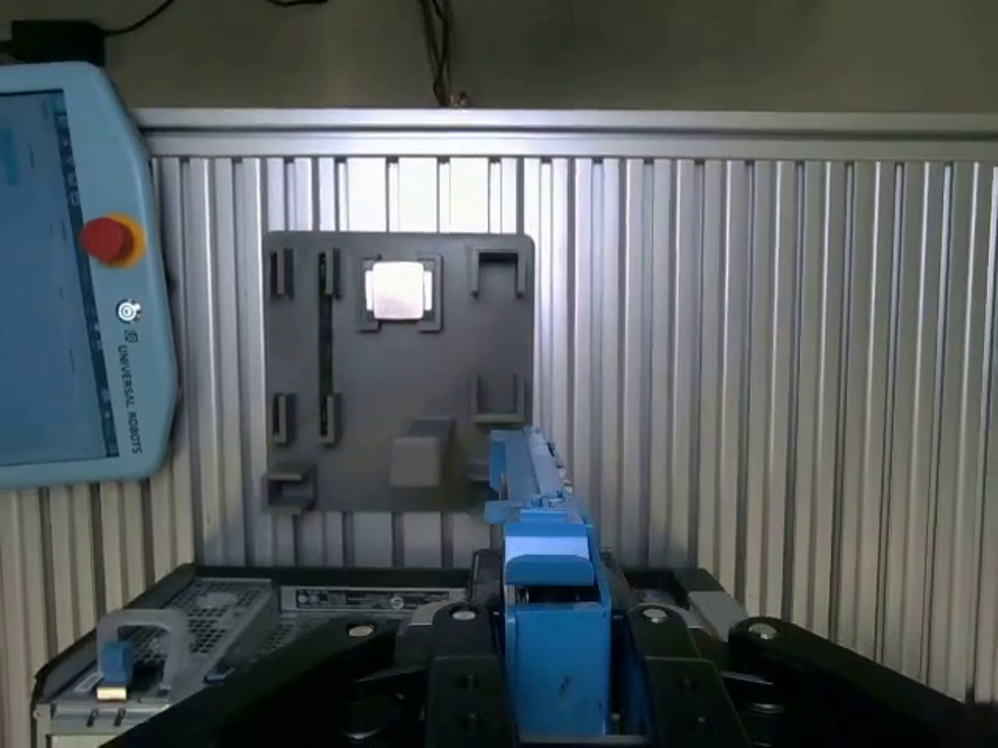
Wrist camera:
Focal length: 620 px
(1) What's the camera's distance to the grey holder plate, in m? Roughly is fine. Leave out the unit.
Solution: 0.48
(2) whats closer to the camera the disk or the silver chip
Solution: disk
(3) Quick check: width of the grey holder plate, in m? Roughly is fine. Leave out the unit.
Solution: 0.20
